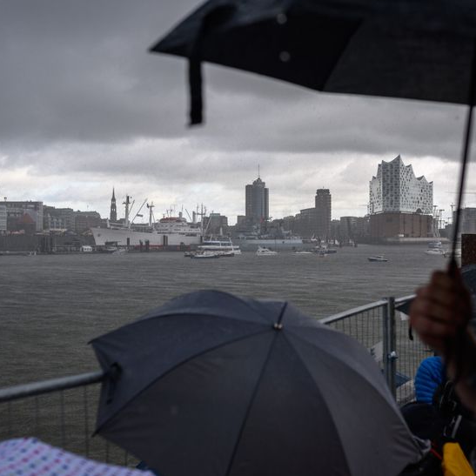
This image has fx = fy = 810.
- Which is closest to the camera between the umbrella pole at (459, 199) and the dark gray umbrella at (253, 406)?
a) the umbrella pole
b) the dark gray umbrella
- a
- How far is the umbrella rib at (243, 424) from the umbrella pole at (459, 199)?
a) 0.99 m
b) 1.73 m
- a
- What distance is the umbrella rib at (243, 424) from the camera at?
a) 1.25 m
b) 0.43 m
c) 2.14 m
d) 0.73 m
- c
